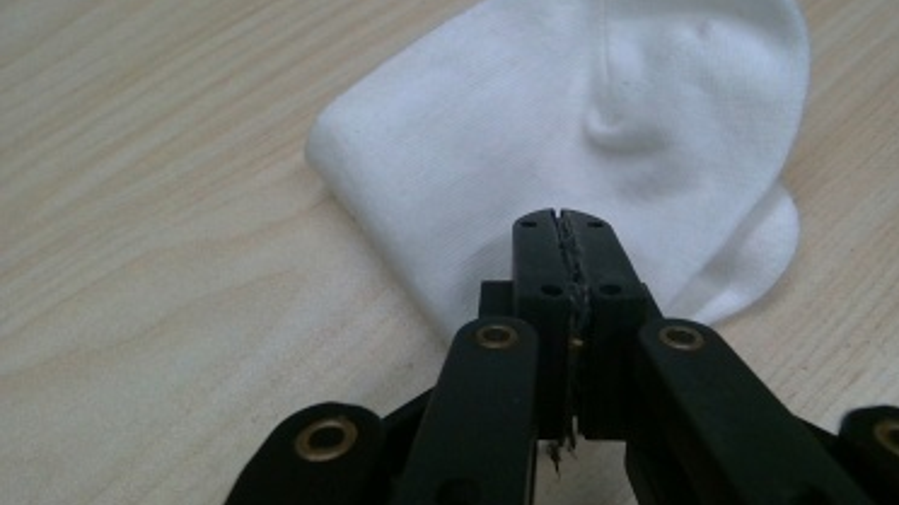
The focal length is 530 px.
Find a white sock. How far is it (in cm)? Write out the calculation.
Position in the image: (600, 97)
Edge pixels: (307, 149), (795, 126)
Apparent size = sqrt((795 - 307)**2 + (149 - 126)**2) = 489 px
True size ~ 8.8 cm
Depth = focal length * true size / apparent size = 530 * 8.8 / 489 = 9.5 cm
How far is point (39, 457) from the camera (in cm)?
10.3
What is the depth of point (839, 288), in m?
0.118
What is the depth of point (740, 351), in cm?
11.2
